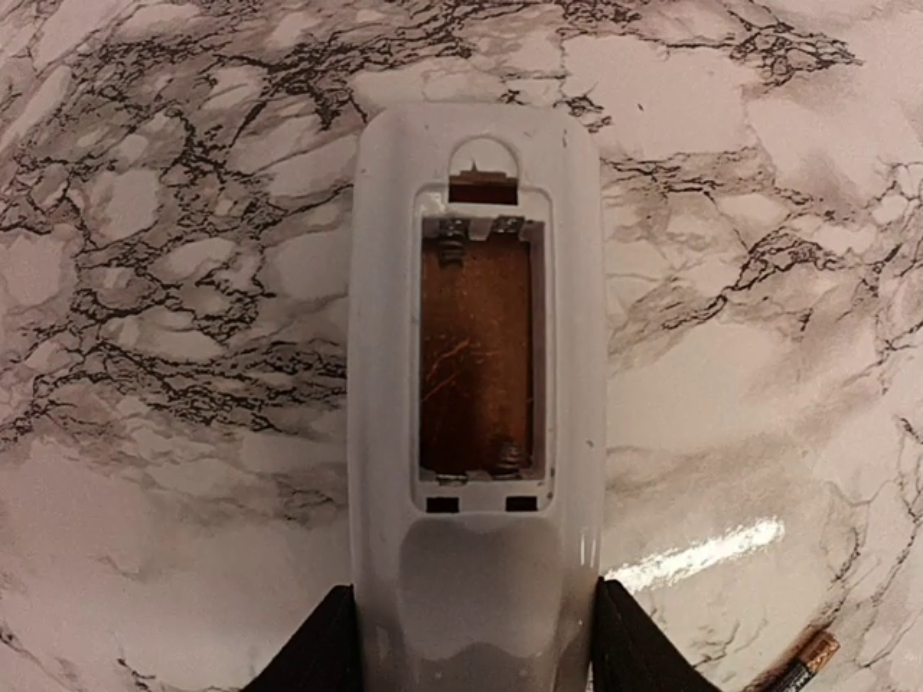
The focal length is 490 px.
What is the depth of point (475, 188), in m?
0.086
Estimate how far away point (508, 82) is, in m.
0.116
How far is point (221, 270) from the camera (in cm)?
11.3
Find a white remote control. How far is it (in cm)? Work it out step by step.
Position in the image: (476, 188)
Endpoints: (349, 397), (604, 397)
Size in the image = 604 - 349 = 255 px
Real size ≈ 4.6 cm
Distance = focal length × real size / size in the image = 490 × 4.6 / 255 = 8.8 cm
